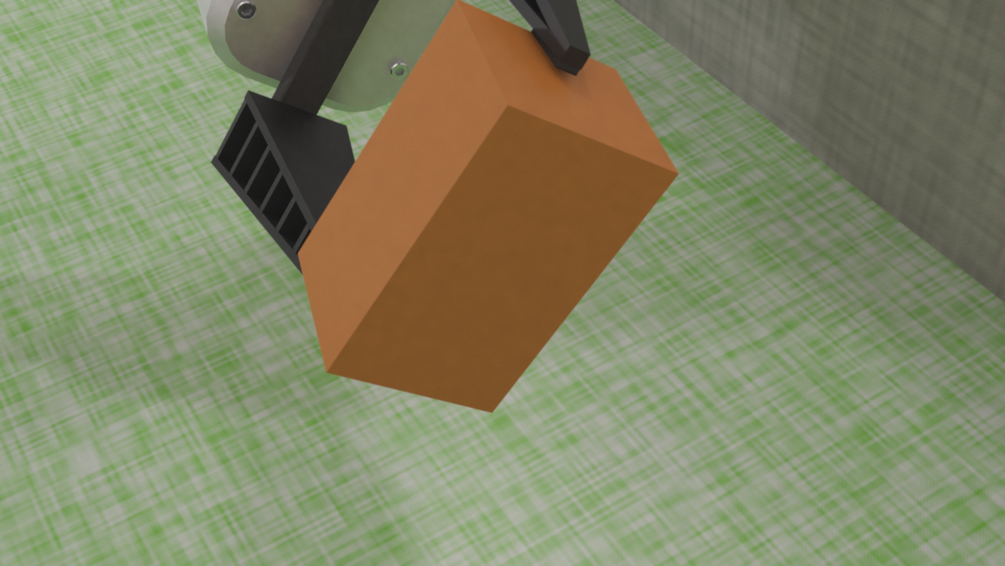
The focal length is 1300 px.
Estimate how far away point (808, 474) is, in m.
0.452
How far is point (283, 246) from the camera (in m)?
0.302
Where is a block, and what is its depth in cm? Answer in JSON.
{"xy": [478, 214], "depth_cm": 22.7}
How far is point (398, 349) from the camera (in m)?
0.244
